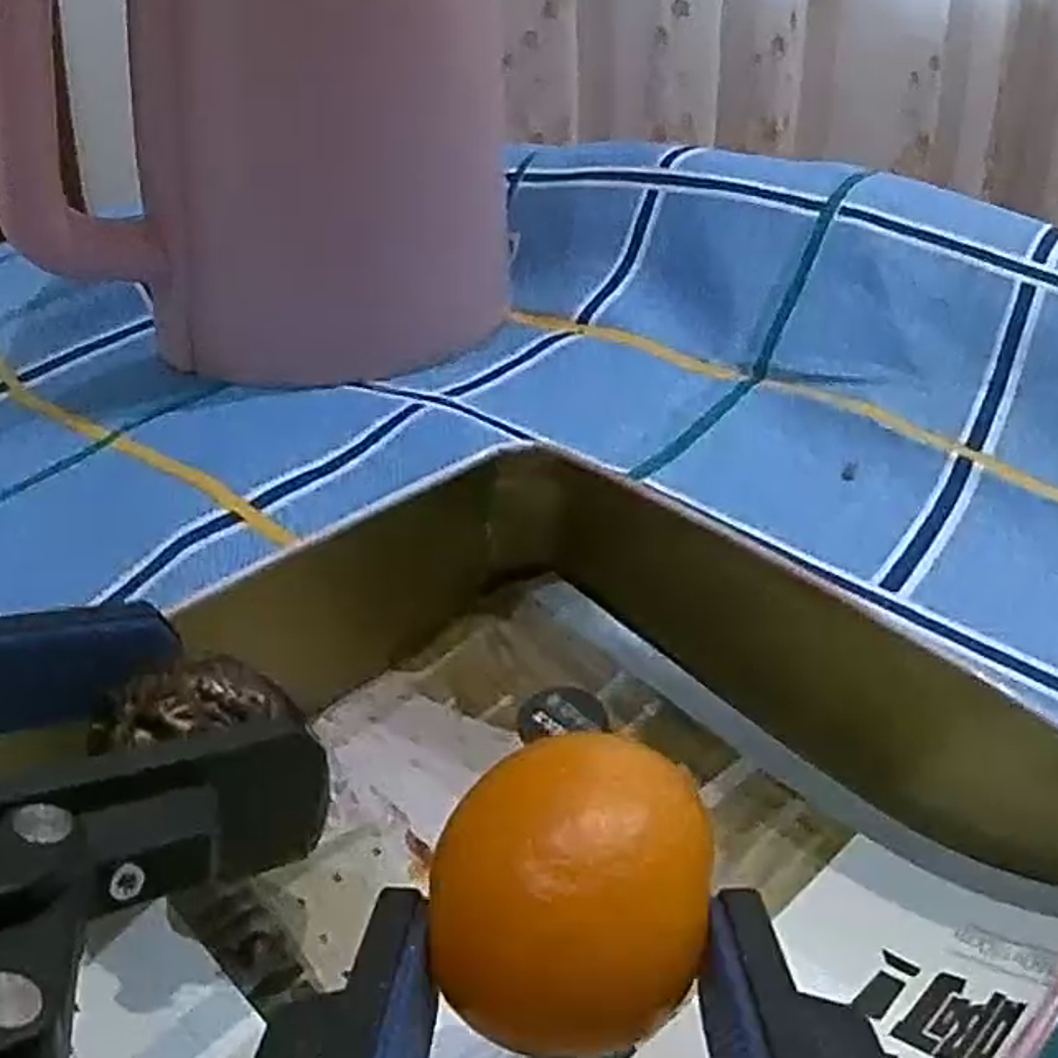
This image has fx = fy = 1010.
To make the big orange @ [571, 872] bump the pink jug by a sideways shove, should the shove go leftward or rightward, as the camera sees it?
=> leftward
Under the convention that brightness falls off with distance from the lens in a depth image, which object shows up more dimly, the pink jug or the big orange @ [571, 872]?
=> the pink jug
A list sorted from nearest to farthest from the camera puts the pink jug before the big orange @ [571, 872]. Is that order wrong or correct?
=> wrong
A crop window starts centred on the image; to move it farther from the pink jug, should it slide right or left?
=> right
